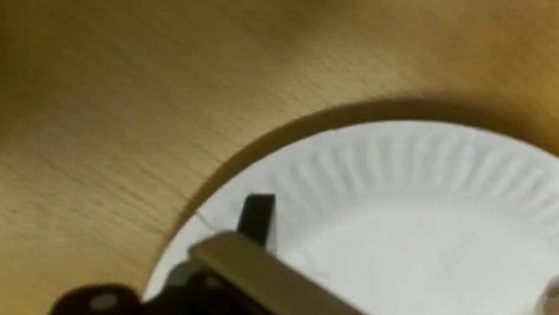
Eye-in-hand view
From this vantage point, how far off is the spot at [407, 143] (cm)?
Answer:
Around 24.0 centimetres
Distance from the spot at [463, 76] to the spot at [199, 68] (cm)?
Answer:
Around 10.1 centimetres
Looking at this photo, what's the depth of the spot at [199, 68] (cm)?
Answer:
Around 24.3 centimetres
What depth would a depth sensor at the camera report for the spot at [463, 76] (cm)?
Answer:
Around 23.8 centimetres
Are the camera and the spot at [53, 167] separated by more than 50 centimetres? True or false?
Answer:
False
Kindly provide the distance between the spot at [367, 254] and the spot at [260, 151]. Answer in cm.
Answer:
Around 6.2 centimetres
